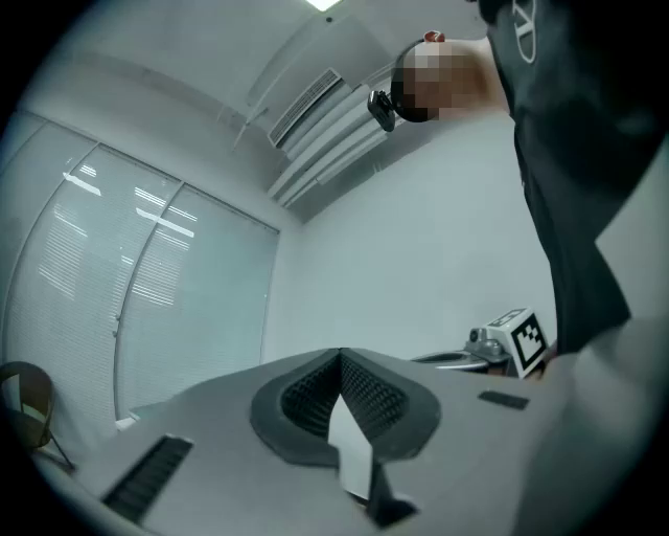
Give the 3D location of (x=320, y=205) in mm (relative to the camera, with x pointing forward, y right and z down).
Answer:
(1859, -185, -786)

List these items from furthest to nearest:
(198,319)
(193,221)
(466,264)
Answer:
(193,221)
(198,319)
(466,264)

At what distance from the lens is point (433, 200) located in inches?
36.49

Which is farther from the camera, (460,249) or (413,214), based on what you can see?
(413,214)

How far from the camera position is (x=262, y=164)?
171.3cm

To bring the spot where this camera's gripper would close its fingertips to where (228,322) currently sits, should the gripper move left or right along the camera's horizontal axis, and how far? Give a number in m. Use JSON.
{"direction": "left", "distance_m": 0.843}

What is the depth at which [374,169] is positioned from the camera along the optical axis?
140.6 cm

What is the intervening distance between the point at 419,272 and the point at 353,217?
795mm

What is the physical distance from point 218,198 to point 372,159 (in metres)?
1.61

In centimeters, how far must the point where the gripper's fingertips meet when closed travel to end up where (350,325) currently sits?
99.6

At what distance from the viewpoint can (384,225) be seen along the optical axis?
3.728 ft

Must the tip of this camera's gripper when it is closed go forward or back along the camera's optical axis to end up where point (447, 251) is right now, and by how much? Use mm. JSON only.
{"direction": "forward", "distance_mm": 671}

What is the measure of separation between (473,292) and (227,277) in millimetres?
1660

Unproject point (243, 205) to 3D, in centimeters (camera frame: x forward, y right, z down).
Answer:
(140.1, -93.4, -64.6)

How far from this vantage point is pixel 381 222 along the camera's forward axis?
3.825ft

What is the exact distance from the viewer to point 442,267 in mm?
776

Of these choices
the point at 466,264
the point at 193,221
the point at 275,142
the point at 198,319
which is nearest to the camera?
the point at 466,264

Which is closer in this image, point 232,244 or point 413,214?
point 413,214

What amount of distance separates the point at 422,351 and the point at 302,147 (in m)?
1.87

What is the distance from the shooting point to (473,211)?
728 mm

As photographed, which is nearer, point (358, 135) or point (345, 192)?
point (358, 135)

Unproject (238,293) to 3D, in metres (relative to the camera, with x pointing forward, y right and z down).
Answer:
(1.191, -0.807, 0.203)

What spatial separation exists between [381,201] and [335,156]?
62.6cm

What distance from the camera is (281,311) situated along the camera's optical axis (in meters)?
1.43

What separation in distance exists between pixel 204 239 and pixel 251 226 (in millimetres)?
482

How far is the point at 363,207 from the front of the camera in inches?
53.18

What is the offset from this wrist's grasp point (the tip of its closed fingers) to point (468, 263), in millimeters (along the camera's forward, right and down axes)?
(577, 696, -86)
